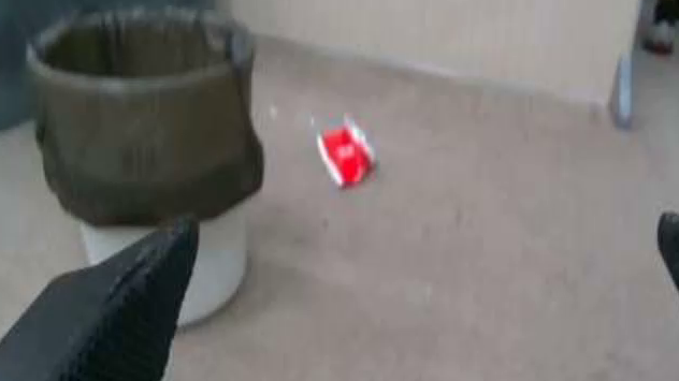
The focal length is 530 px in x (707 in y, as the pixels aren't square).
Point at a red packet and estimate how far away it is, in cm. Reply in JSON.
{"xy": [346, 155], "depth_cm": 102.5}
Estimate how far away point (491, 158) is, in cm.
112.8
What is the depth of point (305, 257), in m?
0.81
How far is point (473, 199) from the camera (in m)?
0.99
